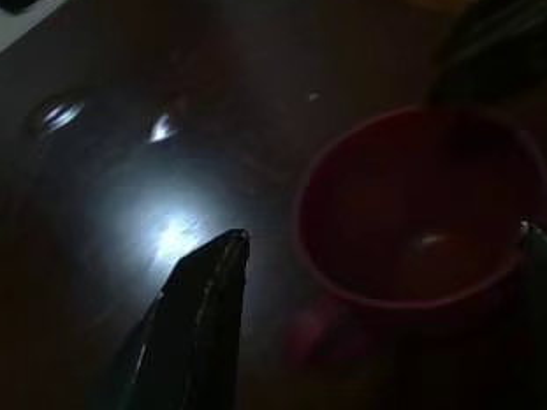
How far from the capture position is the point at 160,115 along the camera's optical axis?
17.51 inches

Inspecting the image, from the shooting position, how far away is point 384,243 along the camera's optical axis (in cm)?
30.7

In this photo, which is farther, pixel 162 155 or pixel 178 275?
pixel 162 155

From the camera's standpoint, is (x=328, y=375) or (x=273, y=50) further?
(x=273, y=50)

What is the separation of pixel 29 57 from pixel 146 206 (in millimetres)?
220

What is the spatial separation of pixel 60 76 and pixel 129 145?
11.5 cm

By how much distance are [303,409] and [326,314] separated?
0.040 metres

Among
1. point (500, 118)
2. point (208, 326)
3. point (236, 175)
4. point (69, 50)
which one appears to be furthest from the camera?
point (69, 50)

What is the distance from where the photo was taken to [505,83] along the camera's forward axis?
0.787 feet

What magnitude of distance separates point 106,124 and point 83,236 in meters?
0.092

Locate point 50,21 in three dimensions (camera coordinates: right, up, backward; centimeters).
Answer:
(-17.9, 14.7, -57.6)

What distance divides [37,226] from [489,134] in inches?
10.15

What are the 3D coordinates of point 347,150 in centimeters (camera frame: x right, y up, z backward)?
(3.1, 2.3, -29.3)

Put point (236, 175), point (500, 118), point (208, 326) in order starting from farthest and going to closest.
point (236, 175), point (500, 118), point (208, 326)

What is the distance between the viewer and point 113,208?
15.79 inches

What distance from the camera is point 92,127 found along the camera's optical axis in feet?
1.495

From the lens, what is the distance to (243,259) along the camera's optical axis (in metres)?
0.106

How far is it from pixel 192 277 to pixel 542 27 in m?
0.174

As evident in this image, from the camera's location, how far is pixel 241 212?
367mm

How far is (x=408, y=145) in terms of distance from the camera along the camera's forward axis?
295 millimetres

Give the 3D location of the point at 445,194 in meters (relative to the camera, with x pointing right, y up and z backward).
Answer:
(0.074, 0.005, -0.302)

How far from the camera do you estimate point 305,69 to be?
43.1 centimetres

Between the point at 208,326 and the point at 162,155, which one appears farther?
the point at 162,155
